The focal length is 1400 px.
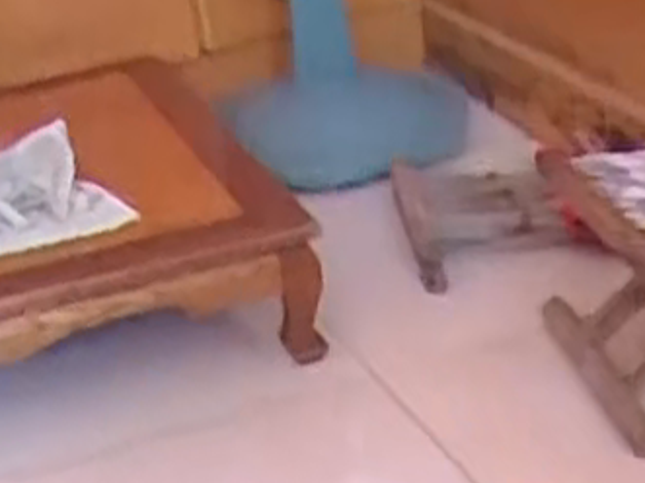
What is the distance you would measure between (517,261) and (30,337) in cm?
60.2

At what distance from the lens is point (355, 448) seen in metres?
1.444

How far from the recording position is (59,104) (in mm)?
1870

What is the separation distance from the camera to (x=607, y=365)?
1.411 m

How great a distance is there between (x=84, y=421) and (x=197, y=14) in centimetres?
97.6

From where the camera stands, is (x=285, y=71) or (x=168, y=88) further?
(x=285, y=71)

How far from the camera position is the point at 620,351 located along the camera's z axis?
1.420 m

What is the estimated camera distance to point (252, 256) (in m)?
1.483

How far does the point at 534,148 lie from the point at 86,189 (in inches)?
31.95

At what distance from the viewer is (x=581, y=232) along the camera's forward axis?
66.36 inches

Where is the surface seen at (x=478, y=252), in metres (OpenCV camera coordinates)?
(0.189, 0.013, 1.735)

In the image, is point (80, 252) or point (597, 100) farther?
point (597, 100)

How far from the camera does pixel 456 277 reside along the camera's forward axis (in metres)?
1.699

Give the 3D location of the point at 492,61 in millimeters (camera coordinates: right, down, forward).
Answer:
(267, -286, 2255)

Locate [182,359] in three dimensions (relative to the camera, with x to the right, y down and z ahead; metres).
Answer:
(-0.152, 0.128, 1.514)

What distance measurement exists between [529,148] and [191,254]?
0.822 metres

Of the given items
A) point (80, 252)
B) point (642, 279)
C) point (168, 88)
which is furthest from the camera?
point (168, 88)

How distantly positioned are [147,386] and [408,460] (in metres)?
0.282

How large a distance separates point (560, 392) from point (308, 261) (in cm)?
30.0

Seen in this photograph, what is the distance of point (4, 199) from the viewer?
5.155ft

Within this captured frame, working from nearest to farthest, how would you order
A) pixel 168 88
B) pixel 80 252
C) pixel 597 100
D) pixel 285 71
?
pixel 80 252 < pixel 168 88 < pixel 597 100 < pixel 285 71

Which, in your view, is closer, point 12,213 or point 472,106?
point 12,213

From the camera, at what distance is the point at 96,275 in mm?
1485
